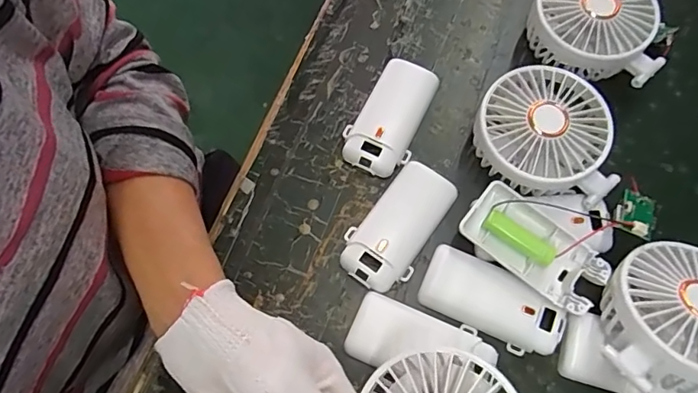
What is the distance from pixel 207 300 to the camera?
26.9 centimetres

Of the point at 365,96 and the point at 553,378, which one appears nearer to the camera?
the point at 553,378

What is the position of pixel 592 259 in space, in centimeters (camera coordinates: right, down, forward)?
(15.7, 4.1, 32.2)

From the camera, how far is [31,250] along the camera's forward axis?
23.5cm

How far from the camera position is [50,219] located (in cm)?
24.4

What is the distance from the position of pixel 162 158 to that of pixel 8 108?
9.9 centimetres

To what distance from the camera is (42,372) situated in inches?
10.72

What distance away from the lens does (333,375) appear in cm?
28.7

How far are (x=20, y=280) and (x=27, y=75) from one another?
0.101m

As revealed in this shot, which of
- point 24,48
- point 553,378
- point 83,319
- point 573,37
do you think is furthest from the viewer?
point 573,37

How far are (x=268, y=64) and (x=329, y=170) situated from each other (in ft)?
3.495

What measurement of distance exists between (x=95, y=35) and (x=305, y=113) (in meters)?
0.149

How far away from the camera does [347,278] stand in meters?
0.342

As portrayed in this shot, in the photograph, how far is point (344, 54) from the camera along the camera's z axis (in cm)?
40.0

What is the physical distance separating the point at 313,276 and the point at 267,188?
7.3cm

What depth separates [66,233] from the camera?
0.836ft

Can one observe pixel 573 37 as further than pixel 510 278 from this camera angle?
Yes

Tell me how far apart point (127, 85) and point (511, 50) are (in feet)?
0.961

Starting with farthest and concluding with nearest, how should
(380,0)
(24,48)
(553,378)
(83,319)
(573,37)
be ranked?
1. (380,0)
2. (573,37)
3. (553,378)
4. (83,319)
5. (24,48)

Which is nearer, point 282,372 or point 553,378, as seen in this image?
point 282,372

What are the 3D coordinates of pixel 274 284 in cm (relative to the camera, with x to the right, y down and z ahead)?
(-5.1, 6.0, 34.1)

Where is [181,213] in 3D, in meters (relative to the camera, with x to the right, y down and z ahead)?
(-0.102, 0.010, 0.303)

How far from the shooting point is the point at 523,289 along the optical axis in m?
0.323
